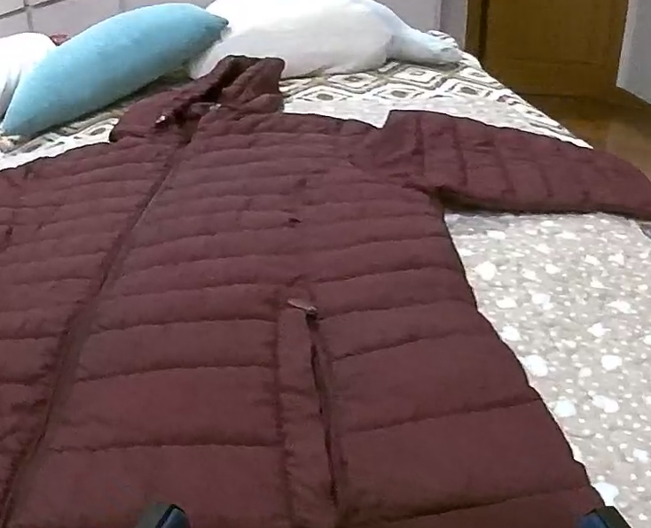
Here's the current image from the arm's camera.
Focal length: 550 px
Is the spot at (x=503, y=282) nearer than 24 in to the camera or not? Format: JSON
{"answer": true}
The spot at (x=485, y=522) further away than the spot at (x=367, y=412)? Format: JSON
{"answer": false}
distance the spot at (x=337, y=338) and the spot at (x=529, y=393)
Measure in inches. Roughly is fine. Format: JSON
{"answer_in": 4}
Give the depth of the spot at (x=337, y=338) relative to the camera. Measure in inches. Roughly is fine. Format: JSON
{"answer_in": 11}
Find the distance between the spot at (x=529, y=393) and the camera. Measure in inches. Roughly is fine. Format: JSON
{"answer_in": 10}
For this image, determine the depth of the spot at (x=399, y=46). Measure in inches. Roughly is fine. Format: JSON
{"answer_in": 39}
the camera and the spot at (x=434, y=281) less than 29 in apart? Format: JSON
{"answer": true}
